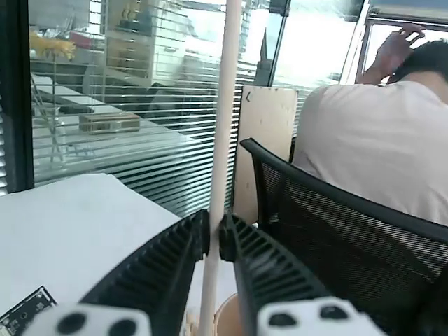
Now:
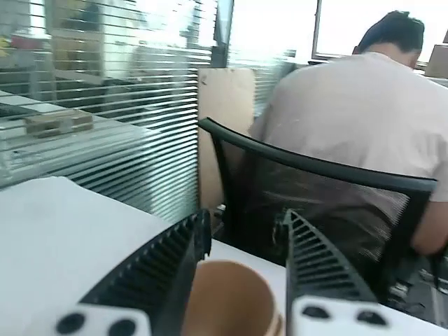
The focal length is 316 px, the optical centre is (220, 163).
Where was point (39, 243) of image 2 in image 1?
[87, 234]
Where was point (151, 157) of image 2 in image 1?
[190, 165]
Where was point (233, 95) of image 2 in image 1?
[274, 113]
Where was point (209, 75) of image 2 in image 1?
[253, 93]
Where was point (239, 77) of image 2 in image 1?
[282, 97]
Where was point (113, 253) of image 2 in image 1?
hidden
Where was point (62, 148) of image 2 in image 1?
[111, 148]
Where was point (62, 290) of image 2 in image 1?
hidden
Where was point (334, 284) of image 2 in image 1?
on the gripper
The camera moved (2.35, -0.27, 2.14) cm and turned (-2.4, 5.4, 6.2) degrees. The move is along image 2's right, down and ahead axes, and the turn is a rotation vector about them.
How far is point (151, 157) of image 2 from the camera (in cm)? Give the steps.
In image 1: (190, 165)
Lens distortion: small
Corrected for the turn = (190, 165) rotated by (2.4, -5.4, -6.2) degrees = (159, 157)
Parallax in x = 159 - 151 = 8 px, too small to triangulate
Estimated depth ~ 115.3 cm
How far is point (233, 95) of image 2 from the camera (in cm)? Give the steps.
In image 1: (274, 113)
Lens distortion: small
Corrected for the turn = (274, 113) rotated by (2.4, -5.4, -6.2) degrees = (238, 96)
Parallax in x = 238 - 233 = 5 px, too small to triangulate
Estimated depth ~ 141.5 cm
